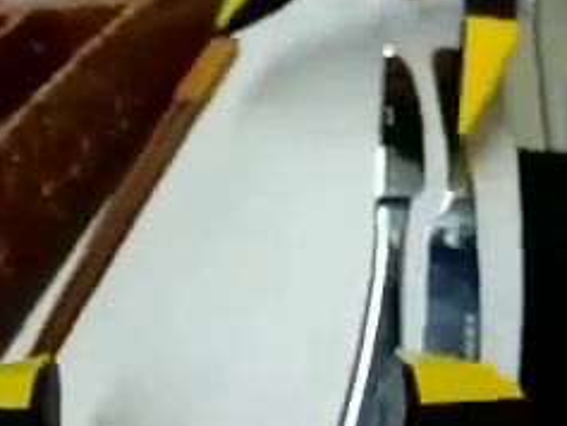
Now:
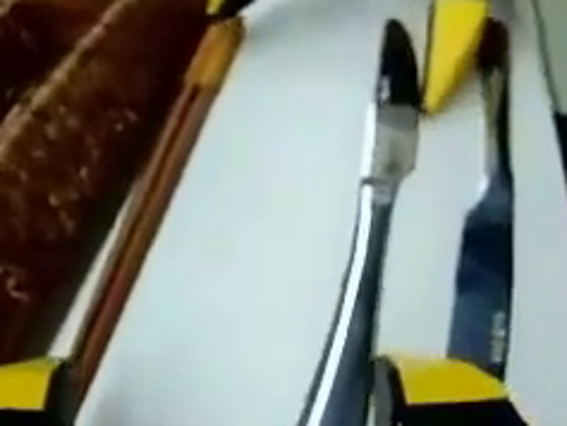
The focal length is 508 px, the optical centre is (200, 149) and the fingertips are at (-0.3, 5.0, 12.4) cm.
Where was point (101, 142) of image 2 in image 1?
[93, 142]
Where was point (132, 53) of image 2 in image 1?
[128, 65]
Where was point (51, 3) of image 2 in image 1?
[61, 16]
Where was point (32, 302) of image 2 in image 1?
[15, 275]
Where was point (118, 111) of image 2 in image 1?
[111, 116]
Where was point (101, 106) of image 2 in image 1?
[96, 110]
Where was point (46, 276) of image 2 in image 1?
[31, 254]
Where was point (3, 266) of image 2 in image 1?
out of view
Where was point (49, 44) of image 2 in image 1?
[55, 52]
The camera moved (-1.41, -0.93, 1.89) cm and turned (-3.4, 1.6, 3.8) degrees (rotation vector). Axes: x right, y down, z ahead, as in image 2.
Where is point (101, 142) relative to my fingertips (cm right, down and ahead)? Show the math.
Match in image 1: (93, 142)
Lens distortion: too large to triangulate
Depth ~ 18.5 cm
Right of the camera = (x - centre x) * depth / focal length = (101 - 200) * 18.5 / 508 = -3.6 cm
Down from the camera = (y - centre y) * depth / focal length = (142 - 149) * 18.5 / 508 = -0.3 cm
Offset = (right, down, depth) - fingertips = (-3.6, -0.3, 18.5) - (-0.3, 5.0, 12.4) = (-3.3, -5.3, 6.1) cm
Would the fingertips close on that exact spot? no
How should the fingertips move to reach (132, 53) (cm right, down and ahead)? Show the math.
Match in image 1: (128, 65)
Lens distortion: small
Without the rotation = (128, 65) rotated by (3.4, -1.6, -3.8) degrees = (106, 39)
Disparity in x = 106 - 132 = -26 px
Pixels from centre = 106 - 200 = -94 px
Depth = (focal length * move right - pixels from centre * move ahead) / disparity = (508 * (-1.41) - (-94) * 1.89) / (-26) = (-716.28 - (-177.66)) / (-26) = -538.62 / (-26) = 20.7 cm
Right of the camera = (x - centre x) * depth / focal length = (132 - 200) * 20.7 / 508 = -2.8 cm
Down from the camera = (y - centre y) * depth / focal length = (53 - 149) * 20.7 / 508 = -3.9 cm
Offset = (right, down, depth) - fingertips = (-2.8, -3.9, 20.7) - (-0.3, 5.0, 12.4) = (-2.5, -8.9, 8.3) cm
Would the fingertips close on that exact spot? no
